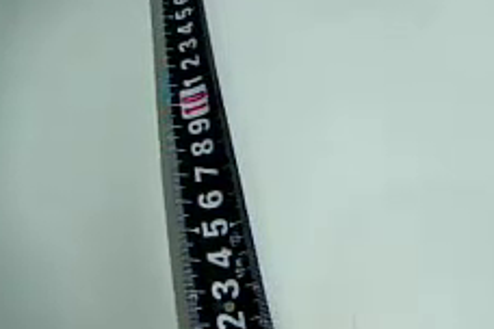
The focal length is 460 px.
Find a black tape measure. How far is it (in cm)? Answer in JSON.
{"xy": [222, 297], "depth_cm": 13.2}
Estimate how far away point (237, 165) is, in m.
0.157
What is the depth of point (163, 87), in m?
0.179
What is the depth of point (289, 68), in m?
0.188
